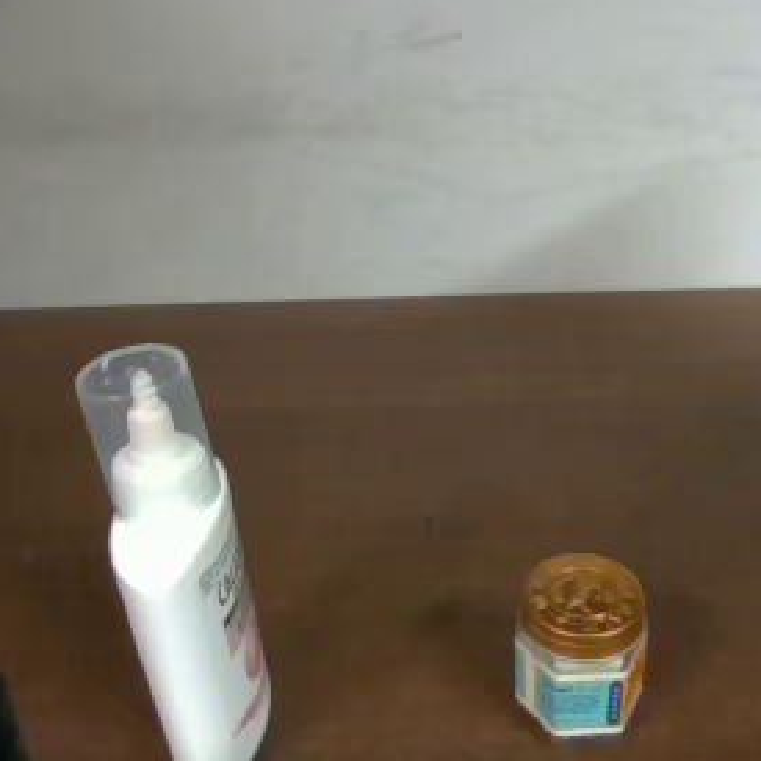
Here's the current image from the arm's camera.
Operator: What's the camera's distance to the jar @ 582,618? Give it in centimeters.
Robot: 28.2 cm.
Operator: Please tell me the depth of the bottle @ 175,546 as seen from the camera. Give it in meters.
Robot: 0.240 m.
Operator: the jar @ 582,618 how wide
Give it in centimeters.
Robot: 4.1 cm.
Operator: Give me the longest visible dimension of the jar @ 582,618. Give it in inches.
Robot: 2.3 in.
